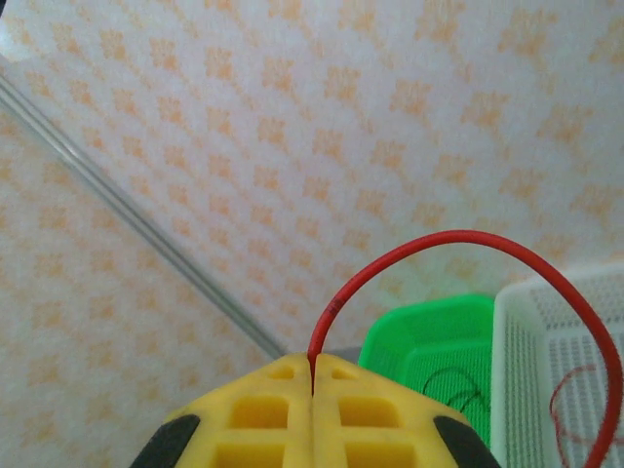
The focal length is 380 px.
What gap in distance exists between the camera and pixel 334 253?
0.74m

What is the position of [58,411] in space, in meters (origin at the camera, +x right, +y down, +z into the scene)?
(-0.452, 0.317, 0.661)

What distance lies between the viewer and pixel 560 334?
620 millimetres

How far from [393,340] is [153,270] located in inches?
21.66

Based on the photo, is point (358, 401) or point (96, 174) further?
point (96, 174)

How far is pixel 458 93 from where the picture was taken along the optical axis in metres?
0.47

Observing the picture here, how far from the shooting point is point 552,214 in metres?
0.54

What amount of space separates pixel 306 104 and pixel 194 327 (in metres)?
0.60

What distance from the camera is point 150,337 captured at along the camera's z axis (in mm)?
815

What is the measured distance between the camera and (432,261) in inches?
26.39

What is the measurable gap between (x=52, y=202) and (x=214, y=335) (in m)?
0.45

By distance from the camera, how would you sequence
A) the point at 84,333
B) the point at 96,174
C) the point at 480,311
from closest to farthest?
1. the point at 480,311
2. the point at 84,333
3. the point at 96,174

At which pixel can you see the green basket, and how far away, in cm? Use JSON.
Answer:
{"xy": [429, 331], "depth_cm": 75.2}

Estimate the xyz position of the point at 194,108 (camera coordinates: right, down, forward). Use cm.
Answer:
(-20.1, -20.2, 62.8)

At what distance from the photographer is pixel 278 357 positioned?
3.380ft

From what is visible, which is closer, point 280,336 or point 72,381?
point 72,381

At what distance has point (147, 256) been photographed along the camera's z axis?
86.1 cm

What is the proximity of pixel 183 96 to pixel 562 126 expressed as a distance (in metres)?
0.55
